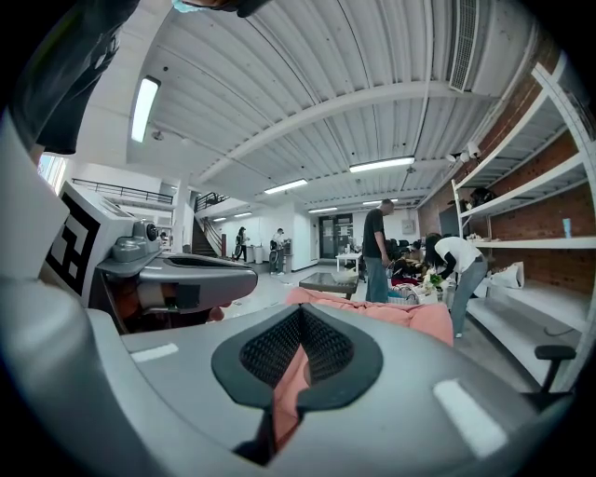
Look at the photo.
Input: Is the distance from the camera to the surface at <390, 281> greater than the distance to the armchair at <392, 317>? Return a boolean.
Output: true
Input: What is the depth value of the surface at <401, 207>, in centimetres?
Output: Somewhere near 470.7cm.
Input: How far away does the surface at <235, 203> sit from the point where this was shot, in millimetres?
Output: Around 4805mm.
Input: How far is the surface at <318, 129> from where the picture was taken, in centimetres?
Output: Somewhere near 199.8cm.
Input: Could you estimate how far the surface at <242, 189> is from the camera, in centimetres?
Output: I'd estimate 431.6cm.
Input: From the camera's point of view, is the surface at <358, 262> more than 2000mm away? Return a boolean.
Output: true
